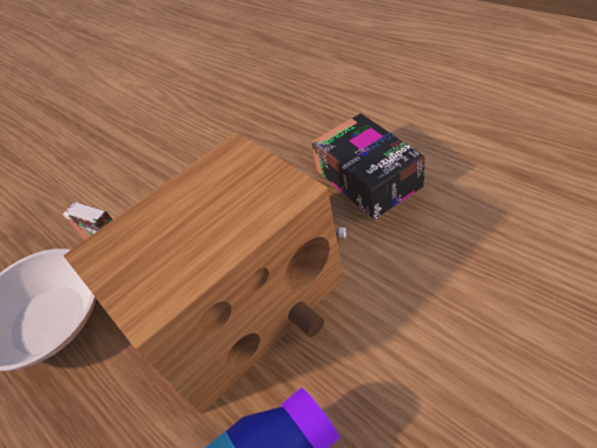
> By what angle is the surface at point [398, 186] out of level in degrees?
90 deg
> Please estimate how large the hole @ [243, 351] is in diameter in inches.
1 in
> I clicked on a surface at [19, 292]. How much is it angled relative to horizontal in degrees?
43 deg
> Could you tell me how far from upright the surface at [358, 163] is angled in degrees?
90 deg
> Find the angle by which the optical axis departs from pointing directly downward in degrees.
41 deg
